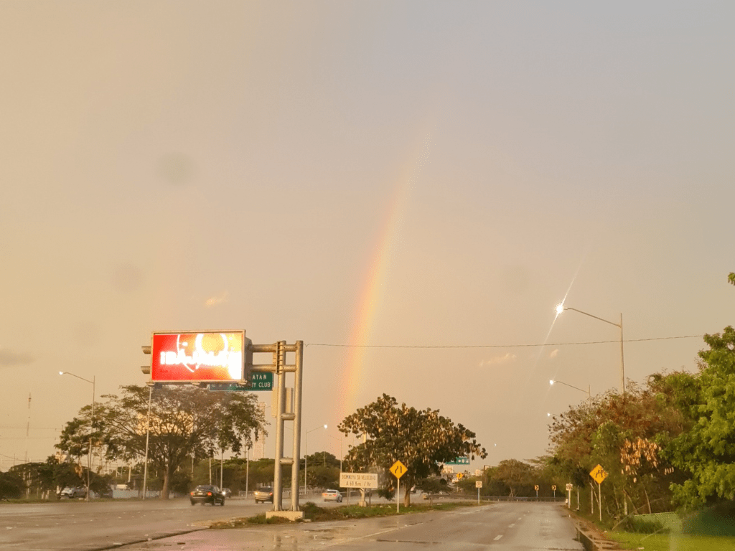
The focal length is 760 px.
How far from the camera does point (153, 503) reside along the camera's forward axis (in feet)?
206

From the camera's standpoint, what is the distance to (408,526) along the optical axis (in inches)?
1325

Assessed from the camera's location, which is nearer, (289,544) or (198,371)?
(289,544)

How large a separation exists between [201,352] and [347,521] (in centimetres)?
1104

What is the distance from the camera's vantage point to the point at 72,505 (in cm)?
5219

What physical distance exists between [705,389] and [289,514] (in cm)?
1928

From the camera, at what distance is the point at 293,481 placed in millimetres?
35281

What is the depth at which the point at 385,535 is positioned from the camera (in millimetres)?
27328

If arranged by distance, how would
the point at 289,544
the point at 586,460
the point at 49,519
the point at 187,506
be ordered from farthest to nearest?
the point at 187,506, the point at 586,460, the point at 49,519, the point at 289,544

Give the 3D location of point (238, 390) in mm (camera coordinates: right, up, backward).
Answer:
(-6377, -5702, -37438)

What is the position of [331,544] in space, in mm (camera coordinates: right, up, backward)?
(-1014, -7689, -21578)

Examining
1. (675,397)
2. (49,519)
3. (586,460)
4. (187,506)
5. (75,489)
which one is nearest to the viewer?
(675,397)

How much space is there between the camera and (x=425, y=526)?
3509 centimetres

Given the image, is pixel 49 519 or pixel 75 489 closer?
pixel 49 519

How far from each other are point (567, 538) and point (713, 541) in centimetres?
672

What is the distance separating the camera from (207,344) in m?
36.5

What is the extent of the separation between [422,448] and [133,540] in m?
45.3

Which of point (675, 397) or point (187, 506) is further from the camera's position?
point (187, 506)

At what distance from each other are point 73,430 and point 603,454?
2450 inches

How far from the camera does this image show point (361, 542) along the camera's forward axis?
23188 mm

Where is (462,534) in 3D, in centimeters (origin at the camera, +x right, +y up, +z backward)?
(367, -1001, -2919)

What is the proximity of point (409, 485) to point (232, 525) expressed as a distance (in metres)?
37.9

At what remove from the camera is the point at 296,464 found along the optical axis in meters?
35.0
